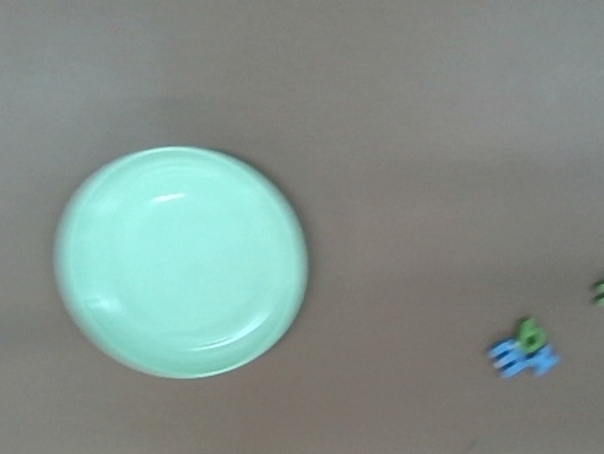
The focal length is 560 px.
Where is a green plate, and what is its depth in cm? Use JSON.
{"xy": [183, 257], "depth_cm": 49.2}
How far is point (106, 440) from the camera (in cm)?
54.5
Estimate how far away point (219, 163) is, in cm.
45.4
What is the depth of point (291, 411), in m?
0.56
